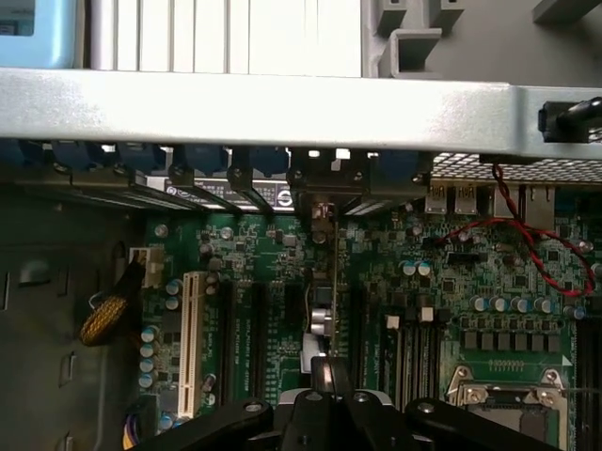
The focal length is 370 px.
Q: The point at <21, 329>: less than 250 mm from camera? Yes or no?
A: Yes
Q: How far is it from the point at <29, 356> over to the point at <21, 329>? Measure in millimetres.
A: 14 mm
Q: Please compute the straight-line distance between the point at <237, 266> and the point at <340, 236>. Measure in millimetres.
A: 68 mm
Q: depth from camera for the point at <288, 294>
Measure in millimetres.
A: 231 mm
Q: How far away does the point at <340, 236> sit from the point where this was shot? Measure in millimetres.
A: 235 mm
